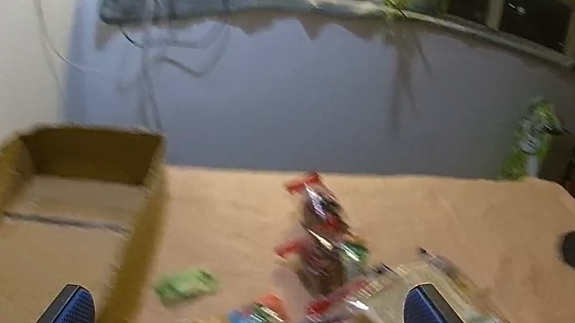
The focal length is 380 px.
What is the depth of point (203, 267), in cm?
29.6
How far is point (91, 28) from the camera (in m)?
0.691
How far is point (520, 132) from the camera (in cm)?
85.2
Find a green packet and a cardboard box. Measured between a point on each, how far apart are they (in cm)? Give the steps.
Green packet: at (176, 287), depth ≈ 27.0 cm
Cardboard box: at (59, 206), depth ≈ 33.5 cm
Difference in the image plane ≈ 14.1 cm
Depth difference = 33.5 - 27.0 = 6.5 cm
Straight-line distance = sqrt(difference in the image plane^2 + depth difference^2) = sqrt(14.1^2 + 6.5^2) = 15.5 cm
